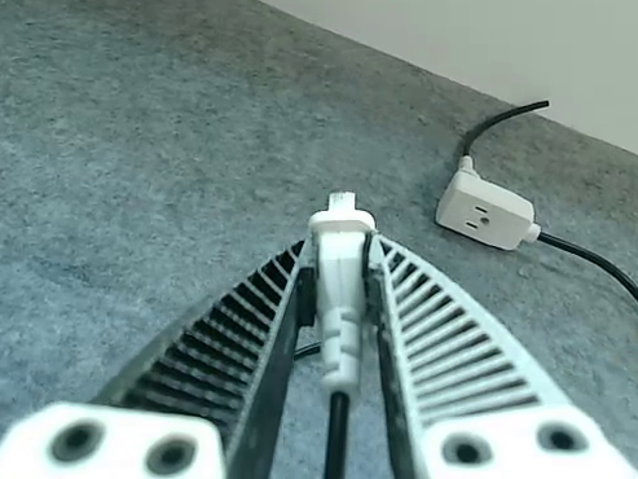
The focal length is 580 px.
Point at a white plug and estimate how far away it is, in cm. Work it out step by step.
Position in the image: (476, 207)
Opposite edges: (448, 187), (537, 234)
Span in pixels = sqrt((537 - 448)^2 + (234 - 187)^2) = 101 px
True span: about 5.5 cm
Distance = focal length * true span / span in pixels = 580 * 5.5 / 101 = 31.6 cm
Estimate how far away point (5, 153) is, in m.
0.285
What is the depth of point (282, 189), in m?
0.326
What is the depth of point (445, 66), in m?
0.473
